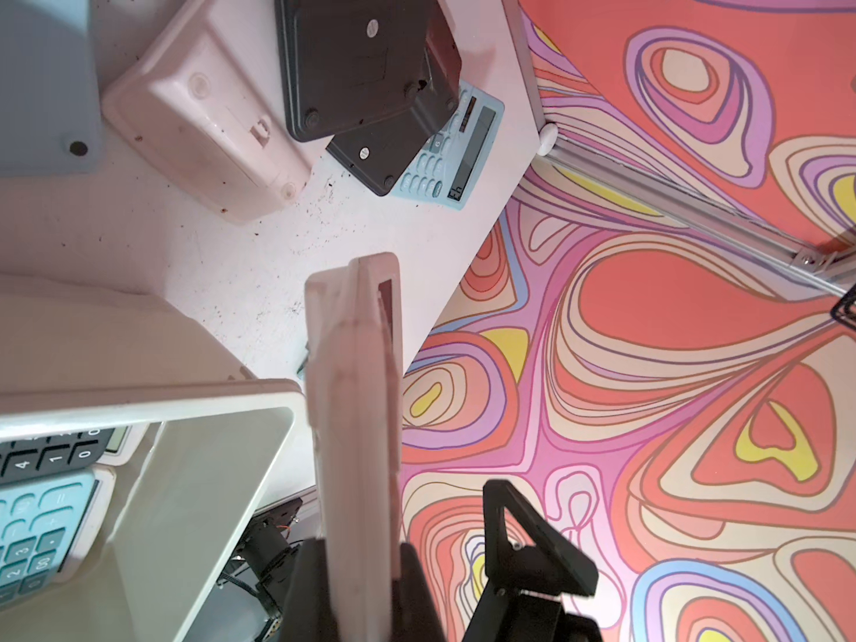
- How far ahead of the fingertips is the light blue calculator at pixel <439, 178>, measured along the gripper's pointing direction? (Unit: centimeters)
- Roughly 42.4 centimetres ahead of the tips.
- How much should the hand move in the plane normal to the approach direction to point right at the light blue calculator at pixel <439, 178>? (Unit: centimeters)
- It's 5.8 centimetres right and 4.3 centimetres up in the gripper's frame.
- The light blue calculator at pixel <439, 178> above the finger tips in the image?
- Yes.
